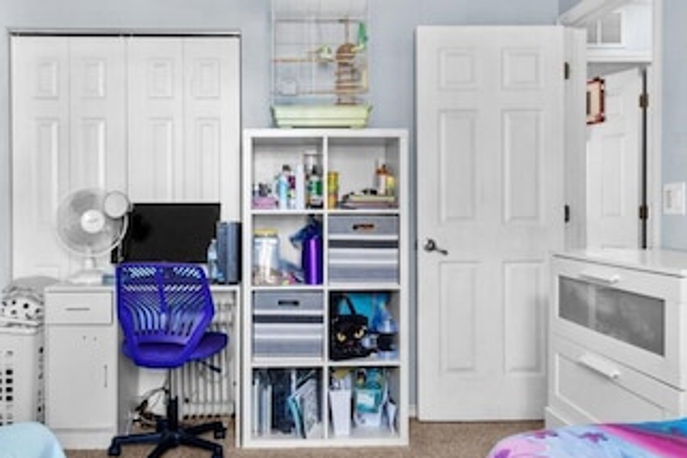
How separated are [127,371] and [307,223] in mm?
1330

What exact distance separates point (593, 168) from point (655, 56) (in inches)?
88.1

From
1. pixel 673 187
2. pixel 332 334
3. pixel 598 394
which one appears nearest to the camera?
pixel 598 394

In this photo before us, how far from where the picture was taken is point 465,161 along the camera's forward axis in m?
3.54

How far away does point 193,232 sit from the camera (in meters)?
3.47

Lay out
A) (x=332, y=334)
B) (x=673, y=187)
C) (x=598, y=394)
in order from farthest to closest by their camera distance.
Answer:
(x=332, y=334)
(x=673, y=187)
(x=598, y=394)

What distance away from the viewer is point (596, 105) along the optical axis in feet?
15.8

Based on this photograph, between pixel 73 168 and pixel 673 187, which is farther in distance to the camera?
pixel 73 168

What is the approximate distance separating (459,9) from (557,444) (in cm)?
299

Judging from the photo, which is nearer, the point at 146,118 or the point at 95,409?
the point at 95,409

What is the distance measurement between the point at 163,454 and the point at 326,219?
1433mm

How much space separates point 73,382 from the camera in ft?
9.69

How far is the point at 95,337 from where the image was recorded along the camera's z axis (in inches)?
117

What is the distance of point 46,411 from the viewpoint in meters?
2.94

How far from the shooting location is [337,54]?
3371 millimetres

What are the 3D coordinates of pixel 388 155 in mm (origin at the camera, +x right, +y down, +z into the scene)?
(247, -433, 3537)

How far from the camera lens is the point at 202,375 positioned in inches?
138

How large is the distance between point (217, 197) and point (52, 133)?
106cm

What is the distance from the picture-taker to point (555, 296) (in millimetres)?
2440

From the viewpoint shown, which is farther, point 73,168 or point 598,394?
point 73,168

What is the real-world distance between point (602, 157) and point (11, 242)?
13.9 feet

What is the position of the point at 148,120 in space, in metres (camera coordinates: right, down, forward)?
(-1.18, -0.65, 3.50)

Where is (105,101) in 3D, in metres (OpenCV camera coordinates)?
(-1.44, -0.76, 3.48)
